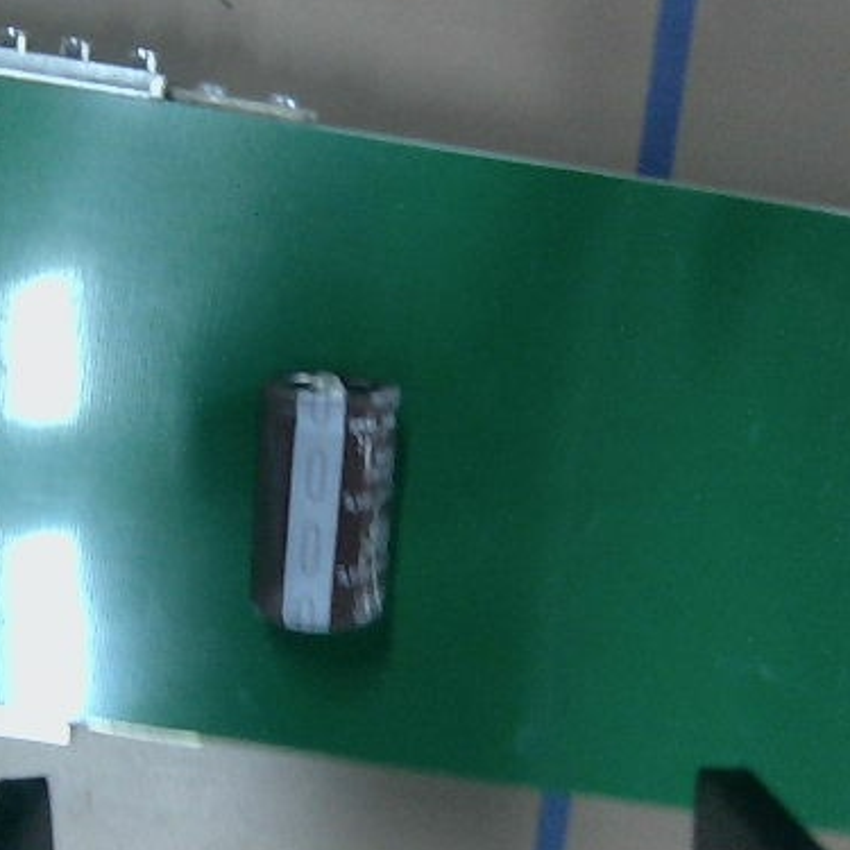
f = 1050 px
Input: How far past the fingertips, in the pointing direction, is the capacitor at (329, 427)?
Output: approx. 76 mm
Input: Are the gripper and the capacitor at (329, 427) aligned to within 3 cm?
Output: no
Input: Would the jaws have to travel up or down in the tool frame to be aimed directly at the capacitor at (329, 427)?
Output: up
